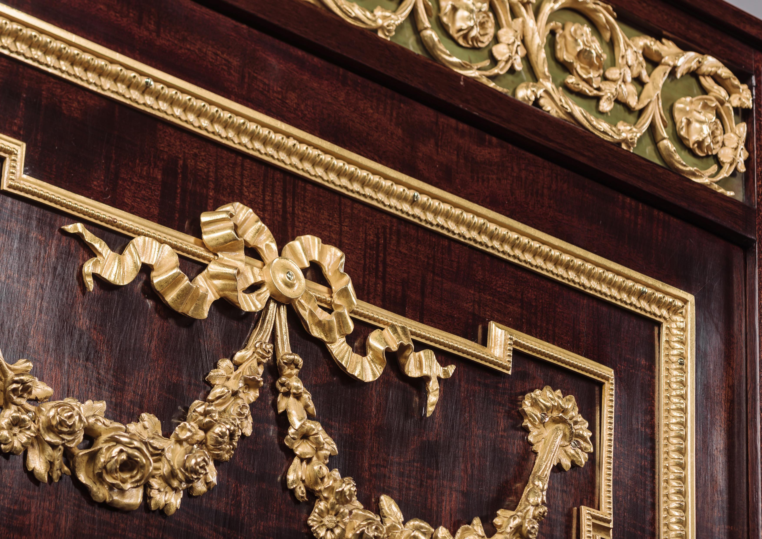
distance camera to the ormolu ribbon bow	0.934 m
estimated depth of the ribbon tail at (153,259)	0.897 m
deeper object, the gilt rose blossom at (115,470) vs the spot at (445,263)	The spot at (445,263)
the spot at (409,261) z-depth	1.000 m
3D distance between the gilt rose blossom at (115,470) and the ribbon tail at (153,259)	0.117 m
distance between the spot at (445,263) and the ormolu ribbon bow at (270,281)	0.130 m
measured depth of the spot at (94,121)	0.906 m
